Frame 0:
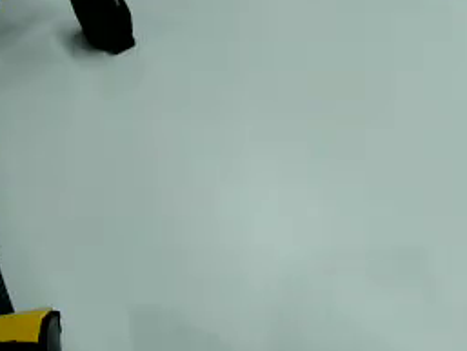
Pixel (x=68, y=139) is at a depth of 10.8 inches.
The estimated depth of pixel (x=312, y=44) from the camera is 12.3 inches.
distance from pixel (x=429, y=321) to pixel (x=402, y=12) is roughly 12.0 inches
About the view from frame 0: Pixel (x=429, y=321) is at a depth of 6.3 inches.
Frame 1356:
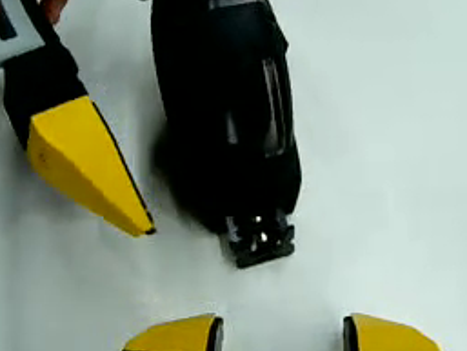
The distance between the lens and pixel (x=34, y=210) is 7.3 inches.
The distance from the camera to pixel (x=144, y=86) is 8.8 inches.
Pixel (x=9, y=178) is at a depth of 7.8 inches.
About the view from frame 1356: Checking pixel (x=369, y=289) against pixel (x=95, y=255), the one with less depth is pixel (x=369, y=289).
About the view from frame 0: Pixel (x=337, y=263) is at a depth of 7.4 inches.
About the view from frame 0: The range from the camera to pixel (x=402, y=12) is 13.2 inches.
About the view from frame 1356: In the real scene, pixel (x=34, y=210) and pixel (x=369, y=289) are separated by 6.6 inches, point to point.
